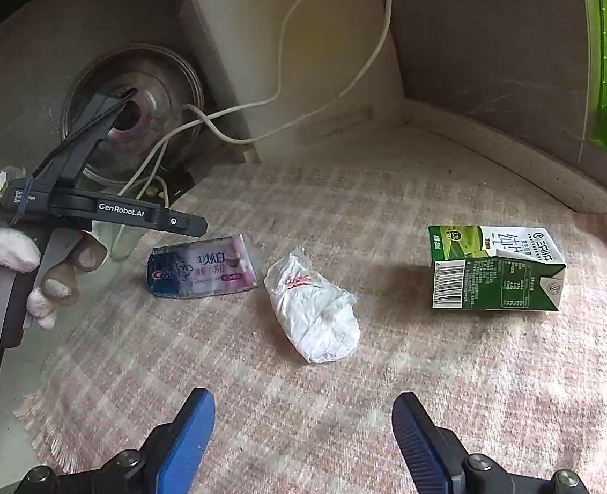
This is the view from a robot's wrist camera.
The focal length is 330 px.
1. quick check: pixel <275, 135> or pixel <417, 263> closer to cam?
pixel <417, 263>
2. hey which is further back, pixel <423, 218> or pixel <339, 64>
pixel <339, 64>
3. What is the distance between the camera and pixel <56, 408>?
around 26.1cm
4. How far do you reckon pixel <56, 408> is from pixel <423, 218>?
around 45.9cm
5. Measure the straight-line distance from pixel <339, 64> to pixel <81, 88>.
around 49.3cm
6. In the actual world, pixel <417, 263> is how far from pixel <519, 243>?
around 9.7cm
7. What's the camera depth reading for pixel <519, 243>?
around 21.4cm
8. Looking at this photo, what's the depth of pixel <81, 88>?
around 49.7cm
